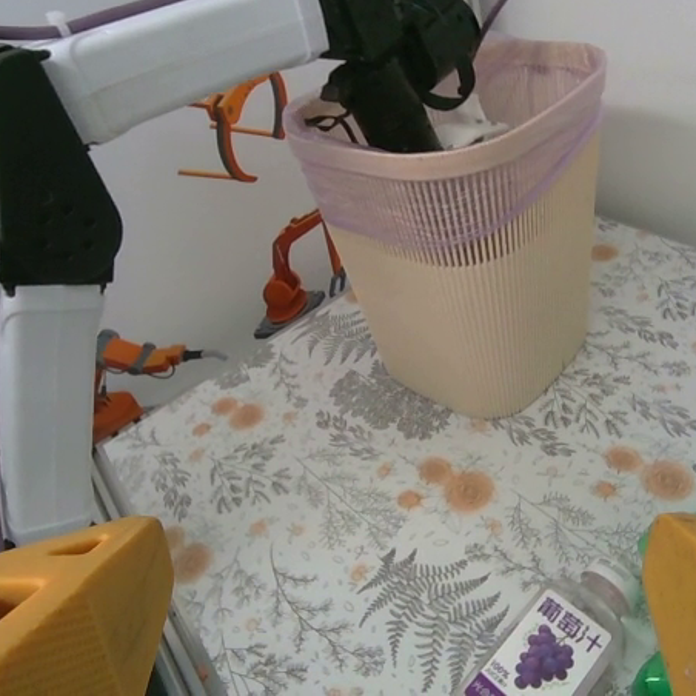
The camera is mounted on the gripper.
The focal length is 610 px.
In the left-right direction, how far is the grape-label bottle located at <561, 645> from the fingers? I need it in cm. Spell it out. right: ten centimetres
End effector frame, image vertical: up or down toward the grape-label bottle located at <561, 645>? down
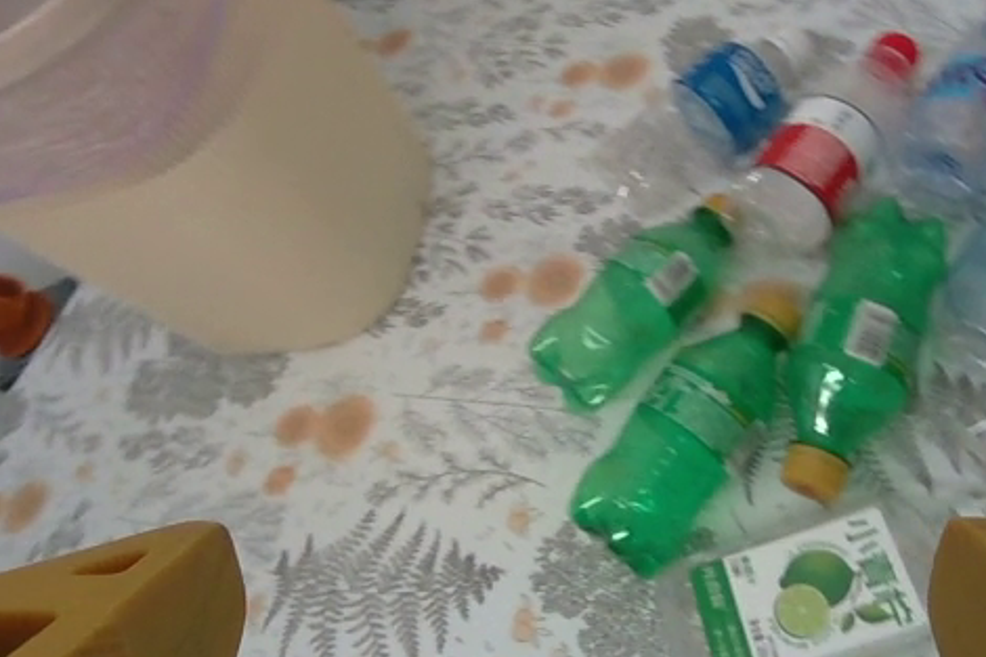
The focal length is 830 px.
In the left-right direction, how far is the green lime label located at <678, 395> from the fingers? I need it in cm. Spell it out. right: five centimetres
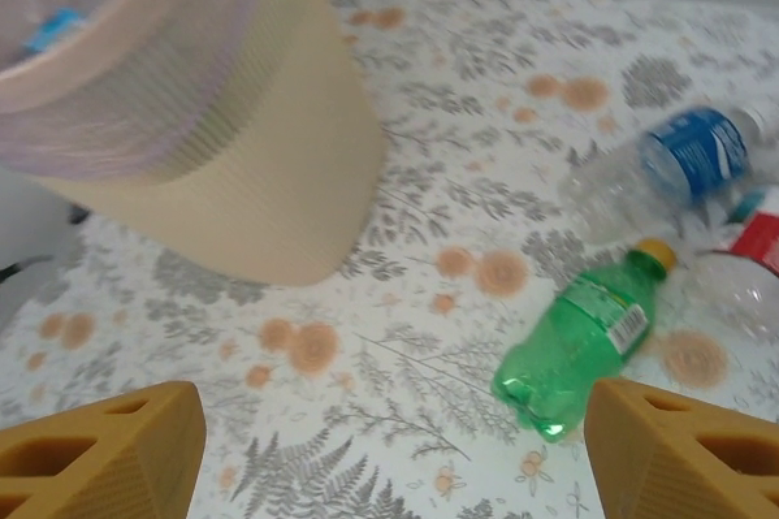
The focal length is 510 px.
In the left-right direction, how far is the green bottle from the fingers? I need it in cm. Spell it out. right: twelve centimetres
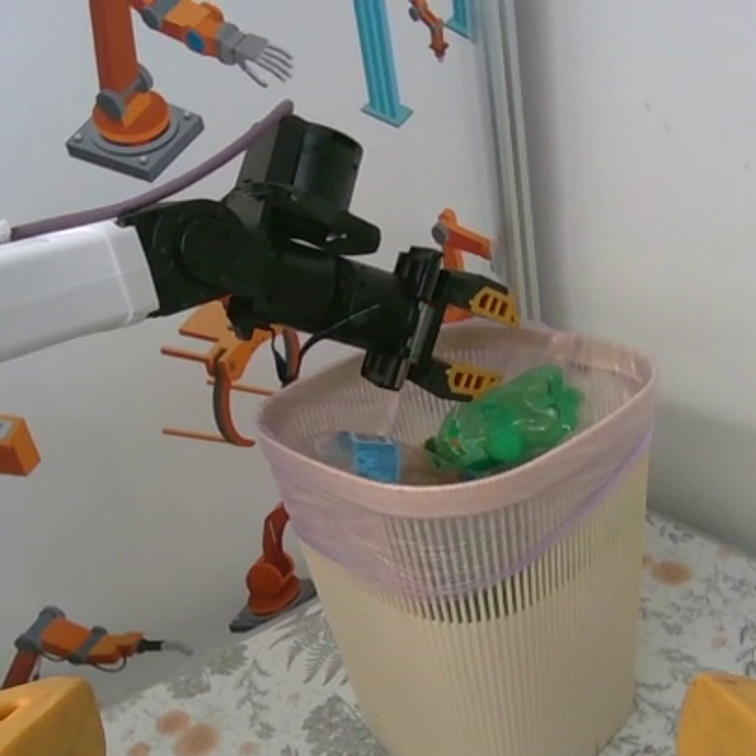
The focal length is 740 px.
In the left-right direction, how far is the bin located at <481, 600> from the fingers? I need it in cm. Spell it out. right: six centimetres
